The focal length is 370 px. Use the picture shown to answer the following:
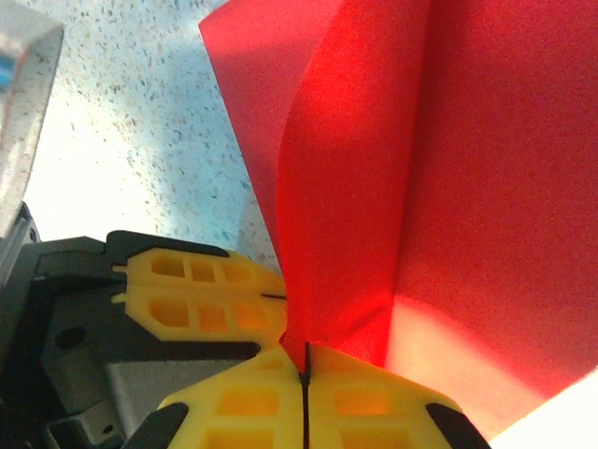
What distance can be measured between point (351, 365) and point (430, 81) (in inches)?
2.60

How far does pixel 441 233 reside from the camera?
93 millimetres

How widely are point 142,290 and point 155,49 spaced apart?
0.100 meters

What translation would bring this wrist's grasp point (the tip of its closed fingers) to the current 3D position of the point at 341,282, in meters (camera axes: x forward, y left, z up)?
(0.001, -0.009, 0.021)

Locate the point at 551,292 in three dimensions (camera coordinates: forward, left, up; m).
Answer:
(0.080, -0.056, -0.014)

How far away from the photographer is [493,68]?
0.075m

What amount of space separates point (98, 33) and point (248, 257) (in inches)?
4.98

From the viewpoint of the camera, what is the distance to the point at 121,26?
0.154m

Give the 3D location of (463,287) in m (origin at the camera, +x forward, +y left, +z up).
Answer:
(0.093, -0.042, -0.015)

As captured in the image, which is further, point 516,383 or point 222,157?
point 222,157

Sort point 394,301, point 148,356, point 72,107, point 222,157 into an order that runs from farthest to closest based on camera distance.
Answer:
point 72,107 → point 222,157 → point 394,301 → point 148,356

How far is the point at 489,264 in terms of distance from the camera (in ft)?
0.287

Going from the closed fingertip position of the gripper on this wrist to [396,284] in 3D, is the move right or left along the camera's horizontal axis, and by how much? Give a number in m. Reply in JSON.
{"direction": "right", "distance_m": 0.027}

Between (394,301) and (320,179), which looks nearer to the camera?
(320,179)

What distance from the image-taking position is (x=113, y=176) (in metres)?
0.198

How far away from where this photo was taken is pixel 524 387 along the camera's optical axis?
90mm

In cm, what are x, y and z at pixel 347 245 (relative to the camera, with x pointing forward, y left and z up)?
(9.1, -1.2, -0.4)

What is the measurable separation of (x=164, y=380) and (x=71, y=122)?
19.2cm

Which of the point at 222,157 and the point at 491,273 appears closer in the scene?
the point at 491,273

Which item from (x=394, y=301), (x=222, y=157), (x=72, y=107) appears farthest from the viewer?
(x=72, y=107)

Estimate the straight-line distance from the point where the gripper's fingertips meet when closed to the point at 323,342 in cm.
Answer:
0.7

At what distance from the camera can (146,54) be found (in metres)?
0.148

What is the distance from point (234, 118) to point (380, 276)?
0.236 feet

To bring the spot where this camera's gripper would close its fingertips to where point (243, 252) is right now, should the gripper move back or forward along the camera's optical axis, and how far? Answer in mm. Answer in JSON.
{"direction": "forward", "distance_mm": 52}

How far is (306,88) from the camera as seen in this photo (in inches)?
2.93

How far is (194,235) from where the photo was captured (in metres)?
0.164

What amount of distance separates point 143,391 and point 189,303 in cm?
2.4
